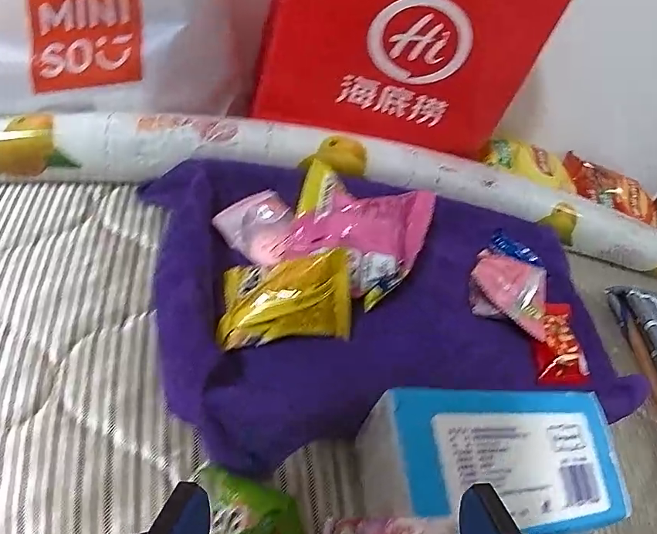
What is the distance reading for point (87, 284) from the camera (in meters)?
0.288

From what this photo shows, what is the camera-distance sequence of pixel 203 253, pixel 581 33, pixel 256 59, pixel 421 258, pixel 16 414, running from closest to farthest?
1. pixel 16 414
2. pixel 203 253
3. pixel 421 258
4. pixel 256 59
5. pixel 581 33

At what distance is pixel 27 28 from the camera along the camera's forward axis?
26.8 cm

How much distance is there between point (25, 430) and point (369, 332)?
22.8 centimetres

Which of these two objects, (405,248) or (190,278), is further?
(405,248)

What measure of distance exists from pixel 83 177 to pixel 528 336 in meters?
0.381

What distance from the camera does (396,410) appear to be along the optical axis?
0.221 meters

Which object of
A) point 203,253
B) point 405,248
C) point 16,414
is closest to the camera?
point 16,414

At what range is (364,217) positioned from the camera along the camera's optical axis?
31.0 centimetres

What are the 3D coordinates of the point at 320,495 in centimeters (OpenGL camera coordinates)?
(-0.5, -12.3, -23.6)

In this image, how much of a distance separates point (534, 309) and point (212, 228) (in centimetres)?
24.4

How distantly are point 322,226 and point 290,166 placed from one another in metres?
0.084

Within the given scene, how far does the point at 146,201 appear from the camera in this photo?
35.3 cm

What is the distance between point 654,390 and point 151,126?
0.519m

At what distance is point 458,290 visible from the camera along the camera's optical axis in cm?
38.4

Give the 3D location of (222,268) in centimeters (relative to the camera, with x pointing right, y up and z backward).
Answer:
(-7.2, 0.0, -32.1)

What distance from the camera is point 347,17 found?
34.2cm

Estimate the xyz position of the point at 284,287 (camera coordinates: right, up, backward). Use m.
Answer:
(-0.025, -0.011, -0.268)

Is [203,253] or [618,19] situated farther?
[618,19]

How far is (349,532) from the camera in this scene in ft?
0.613

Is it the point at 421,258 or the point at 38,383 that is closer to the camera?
the point at 38,383

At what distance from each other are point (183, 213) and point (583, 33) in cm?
51.4

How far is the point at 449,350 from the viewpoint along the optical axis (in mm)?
335
